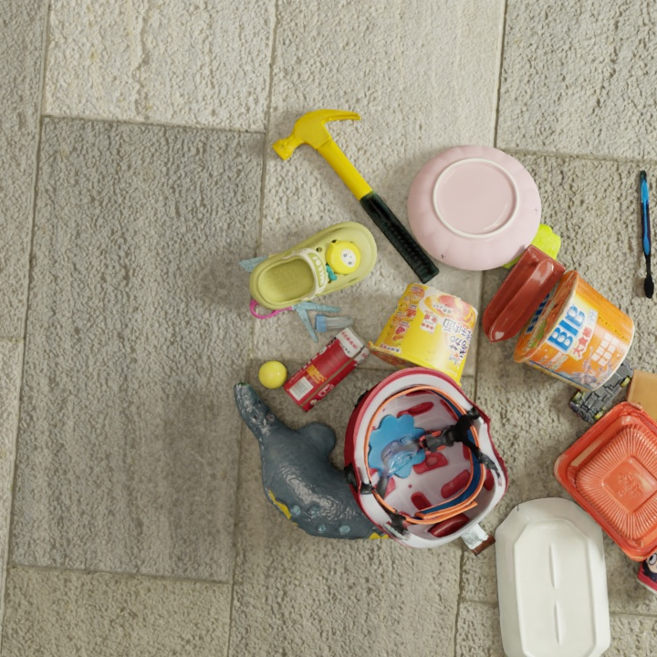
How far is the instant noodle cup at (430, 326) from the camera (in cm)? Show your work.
Edges: (369, 344), (462, 372)
Actual size ≈ 13.5 cm
Apparent size = √((462 − 369)² + (372 − 344)²) = 97 px
Focal length ≈ 840 px
Distance = focal length × actual size ÷ apparent size = 840 × 13.5 ÷ 97 = 116.9 cm
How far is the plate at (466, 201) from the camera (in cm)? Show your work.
Edges: (406, 207), (541, 207)
Actual size ≈ 19.1 cm
Apparent size = 541 − 406 = 135 px
Distance = focal length × actual size ÷ apparent size = 840 × 19.1 ÷ 135 = 118.8 cm
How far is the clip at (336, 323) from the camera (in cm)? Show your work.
Edges: (314, 323), (352, 325)
Actual size ≈ 5.5 cm
Apparent size = √((352 − 314)² + (325 − 323)²) = 38 px
Distance = focal length × actual size ÷ apparent size = 840 × 5.5 ÷ 38 = 121.6 cm
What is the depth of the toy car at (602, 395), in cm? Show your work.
Edges: (574, 413), (629, 363)
Actual size ≈ 10.6 cm
Apparent size = √((629 − 574)² + (413 − 363)²) = 74 px
Distance = focal length × actual size ÷ apparent size = 840 × 10.6 ÷ 74 = 120.3 cm
